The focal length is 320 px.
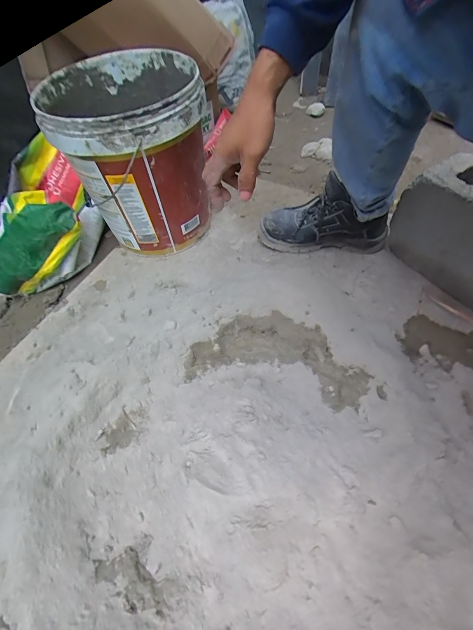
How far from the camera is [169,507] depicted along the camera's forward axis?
0.439 metres

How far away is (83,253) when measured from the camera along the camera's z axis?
2.533ft

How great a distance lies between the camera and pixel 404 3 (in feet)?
1.014

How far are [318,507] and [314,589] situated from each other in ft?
0.308

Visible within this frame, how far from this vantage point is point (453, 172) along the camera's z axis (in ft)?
1.829

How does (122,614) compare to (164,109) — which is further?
(164,109)

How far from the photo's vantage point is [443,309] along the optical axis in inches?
24.25

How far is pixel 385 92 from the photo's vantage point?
1.248ft

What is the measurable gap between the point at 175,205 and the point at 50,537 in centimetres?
57.9

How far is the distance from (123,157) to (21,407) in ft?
1.539

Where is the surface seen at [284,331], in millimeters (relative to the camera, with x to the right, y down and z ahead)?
(91, 31, 591)

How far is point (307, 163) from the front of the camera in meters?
1.007

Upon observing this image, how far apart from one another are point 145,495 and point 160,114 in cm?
58.6

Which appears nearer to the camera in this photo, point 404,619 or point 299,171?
point 404,619

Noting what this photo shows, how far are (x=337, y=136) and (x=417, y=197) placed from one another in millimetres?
212

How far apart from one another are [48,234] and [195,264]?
0.309m

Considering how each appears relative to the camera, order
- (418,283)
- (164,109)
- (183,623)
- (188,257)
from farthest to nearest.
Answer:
(188,257) > (418,283) > (164,109) > (183,623)

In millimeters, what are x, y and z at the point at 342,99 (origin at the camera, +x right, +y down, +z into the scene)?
(150, -306, 446)

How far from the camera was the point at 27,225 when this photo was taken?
62.9 centimetres

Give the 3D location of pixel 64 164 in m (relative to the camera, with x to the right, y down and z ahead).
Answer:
(-0.407, -0.357, 0.746)

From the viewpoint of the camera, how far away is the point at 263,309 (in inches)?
23.92

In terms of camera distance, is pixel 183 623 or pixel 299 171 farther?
pixel 299 171

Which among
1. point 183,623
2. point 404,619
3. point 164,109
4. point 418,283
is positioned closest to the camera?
point 404,619
